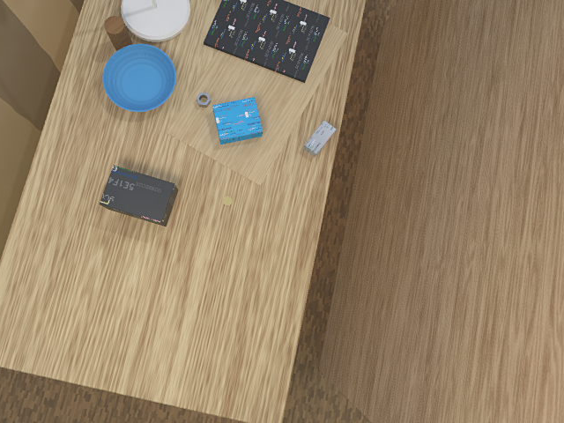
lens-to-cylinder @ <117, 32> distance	79 cm
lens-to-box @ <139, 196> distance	76 cm
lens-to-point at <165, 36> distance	86 cm
